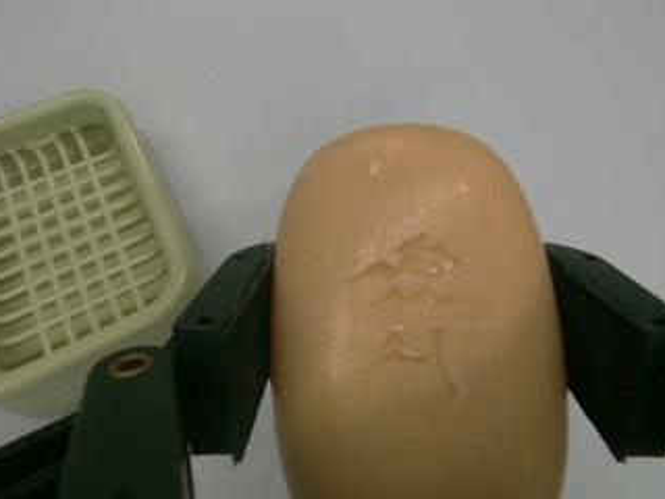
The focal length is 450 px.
(1) Given the dish at 46,240 and pixel 616,429, return the one closer to the camera.
A) the dish at 46,240
B) pixel 616,429
Solution: B
(2) Given pixel 564,90 and pixel 323,235, return the one closer to the camera.
A) pixel 323,235
B) pixel 564,90
Solution: A
(3) Given pixel 578,448 and pixel 609,136, return the one closer to the camera.
A) pixel 609,136
B) pixel 578,448
Solution: B
(4) Given pixel 460,88 and pixel 497,300, return the one closer to the camera.
A) pixel 460,88
B) pixel 497,300
Solution: B
(5) Estimate the real-world distance between the dish at 46,240 and pixel 609,136.
A) 17.6 cm
B) 11.6 cm
C) 26.6 cm
Solution: C
